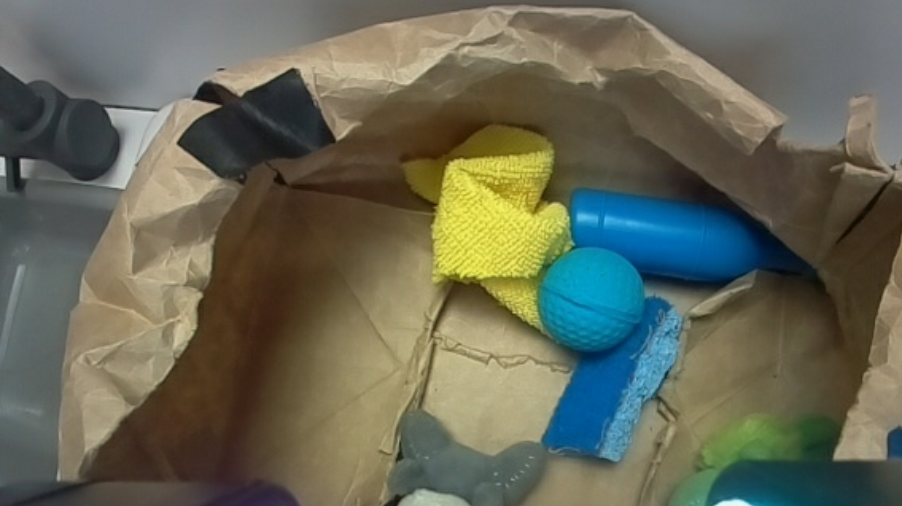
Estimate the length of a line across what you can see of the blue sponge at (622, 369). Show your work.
Physical size ≈ 7.1 cm
Opposite edges: (575, 454), (662, 299)
Apparent size = √((662 − 575)² + (454 − 299)²) = 178 px
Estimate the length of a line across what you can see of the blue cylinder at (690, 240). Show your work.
Physical size ≈ 3.1 cm
Opposite edges: (685, 280), (696, 205)
Apparent size = √((696 − 685)² + (280 − 205)²) = 76 px
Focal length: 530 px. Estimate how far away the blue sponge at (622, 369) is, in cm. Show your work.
Distance from the camera = focal length × physical size / apparent size = 530 × 7.1 / 178 = 21.1 cm
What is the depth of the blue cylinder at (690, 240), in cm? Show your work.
Distance from the camera = focal length × physical size / apparent size = 530 × 3.1 / 76 = 21.6 cm
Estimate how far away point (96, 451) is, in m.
0.12
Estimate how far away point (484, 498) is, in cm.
18.7
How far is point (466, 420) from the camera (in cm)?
23.1
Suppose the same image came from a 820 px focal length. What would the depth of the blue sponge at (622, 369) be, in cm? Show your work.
Distance from the camera = focal length × physical size / apparent size = 820 × 7.1 / 178 = 32.7 cm
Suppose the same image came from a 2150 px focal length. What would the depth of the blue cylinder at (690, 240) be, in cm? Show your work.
Distance from the camera = focal length × physical size / apparent size = 2150 × 3.1 / 76 = 87.7 cm
